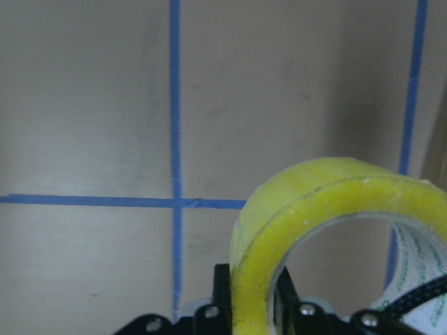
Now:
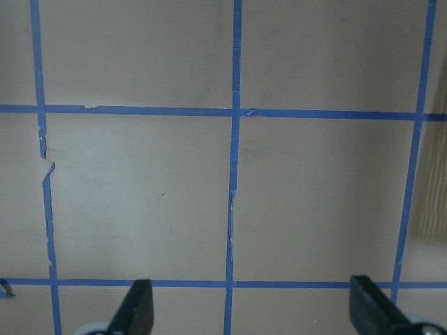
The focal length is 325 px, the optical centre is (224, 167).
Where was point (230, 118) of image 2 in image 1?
[170, 209]
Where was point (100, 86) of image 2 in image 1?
[12, 173]
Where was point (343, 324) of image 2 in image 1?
out of view
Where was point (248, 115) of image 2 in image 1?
[193, 207]
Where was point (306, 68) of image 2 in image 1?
[261, 152]
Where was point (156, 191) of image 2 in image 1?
[84, 291]
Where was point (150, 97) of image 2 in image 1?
[73, 185]
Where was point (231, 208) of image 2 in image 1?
[175, 310]
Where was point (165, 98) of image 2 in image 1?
[90, 186]
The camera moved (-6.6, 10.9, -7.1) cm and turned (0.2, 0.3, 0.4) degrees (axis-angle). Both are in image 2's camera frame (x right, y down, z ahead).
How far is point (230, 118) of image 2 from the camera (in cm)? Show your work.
Same point in image 1: (170, 209)
Lens distortion: small
Without the rotation = (170, 209) rotated by (-0.2, -0.3, -0.4) degrees = (169, 211)
Parallax in y = 211 - 118 = 93 px
Pixels from centre = 211 - 167 = 44 px
Depth = (focal length * move down - pixels from centre * move ahead) / parallax = (325 * 10.9 - 44 * (-7.1)) / 93 = (3542.5 - (-312.4)) / 93 = 3854.9 / 93 = 41.5 cm
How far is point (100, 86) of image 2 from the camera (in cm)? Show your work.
Same point in image 1: (12, 173)
Lens distortion: small
Without the rotation = (12, 173) rotated by (-0.2, -0.3, -0.4) degrees = (10, 176)
Parallax in x = 10 - 100 = -90 px
Pixels from centre = 10 - 224 = -214 px
Depth = (focal length * move right - pixels from centre * move ahead) / parallax = (325 * (-6.6) - (-214) * (-7.1)) / (-90) = (-2145 - 1519.4) / (-90) = -3664.4 / (-90) = 40.7 cm
